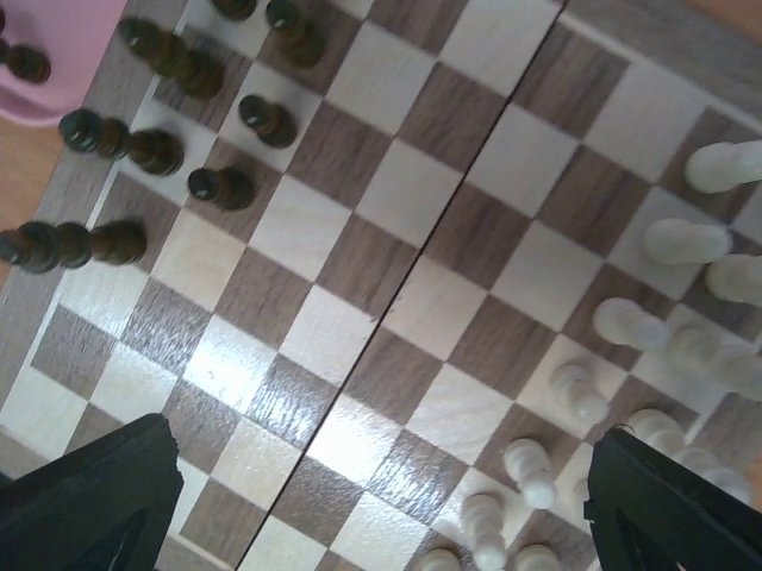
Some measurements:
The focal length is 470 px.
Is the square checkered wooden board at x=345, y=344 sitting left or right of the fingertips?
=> left
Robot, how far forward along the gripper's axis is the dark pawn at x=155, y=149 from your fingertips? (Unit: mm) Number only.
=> 94
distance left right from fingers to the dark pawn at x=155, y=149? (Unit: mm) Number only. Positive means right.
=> -82
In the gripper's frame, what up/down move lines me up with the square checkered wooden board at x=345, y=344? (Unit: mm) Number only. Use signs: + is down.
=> 26
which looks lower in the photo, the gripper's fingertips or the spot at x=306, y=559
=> The spot at x=306, y=559
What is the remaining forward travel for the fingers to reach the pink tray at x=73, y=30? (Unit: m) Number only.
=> 0.153
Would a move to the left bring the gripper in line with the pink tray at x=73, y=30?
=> Yes
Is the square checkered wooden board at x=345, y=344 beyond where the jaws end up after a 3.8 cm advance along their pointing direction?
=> Yes
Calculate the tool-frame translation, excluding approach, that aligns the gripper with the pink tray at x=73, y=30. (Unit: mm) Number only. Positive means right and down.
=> (-137, -84)
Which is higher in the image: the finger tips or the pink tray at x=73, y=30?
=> The pink tray at x=73, y=30
